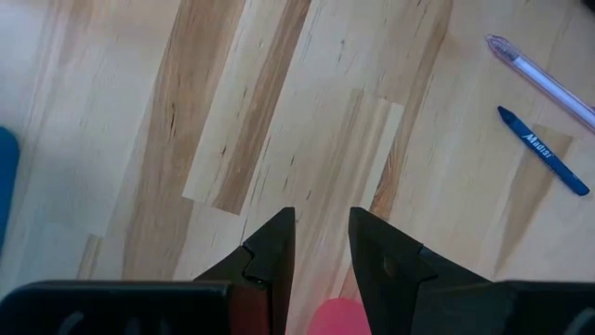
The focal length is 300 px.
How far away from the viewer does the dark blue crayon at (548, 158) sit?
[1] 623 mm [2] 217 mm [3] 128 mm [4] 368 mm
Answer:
2
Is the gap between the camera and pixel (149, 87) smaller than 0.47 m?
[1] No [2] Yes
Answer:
2
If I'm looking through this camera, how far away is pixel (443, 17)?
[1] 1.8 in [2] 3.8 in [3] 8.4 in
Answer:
3
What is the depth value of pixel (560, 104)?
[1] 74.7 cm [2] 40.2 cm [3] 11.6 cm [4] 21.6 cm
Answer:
4
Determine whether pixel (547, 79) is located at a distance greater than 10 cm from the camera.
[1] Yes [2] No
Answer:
1
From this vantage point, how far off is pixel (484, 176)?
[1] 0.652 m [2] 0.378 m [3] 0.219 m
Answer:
3
